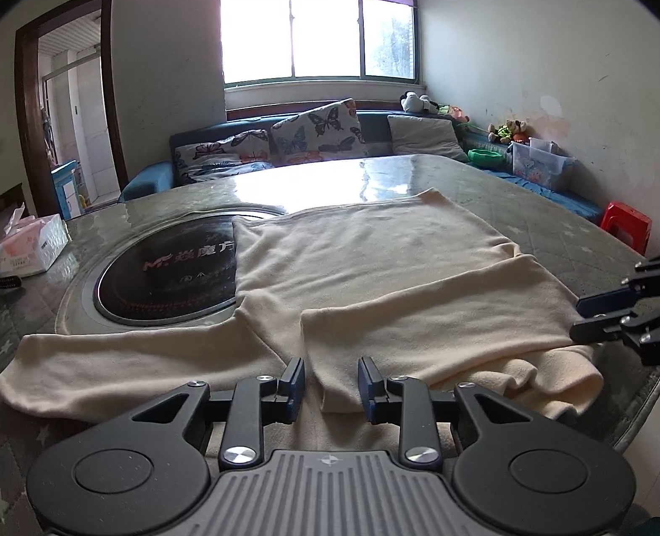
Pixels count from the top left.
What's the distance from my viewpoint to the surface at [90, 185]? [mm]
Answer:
approx. 3271 mm
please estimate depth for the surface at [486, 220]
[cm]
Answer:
approx. 37.6 cm
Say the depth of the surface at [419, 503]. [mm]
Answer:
approx. 41 mm
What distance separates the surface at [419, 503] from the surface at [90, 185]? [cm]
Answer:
approx. 479.0 cm
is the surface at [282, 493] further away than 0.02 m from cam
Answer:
yes
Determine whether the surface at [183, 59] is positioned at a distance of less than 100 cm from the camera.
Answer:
no
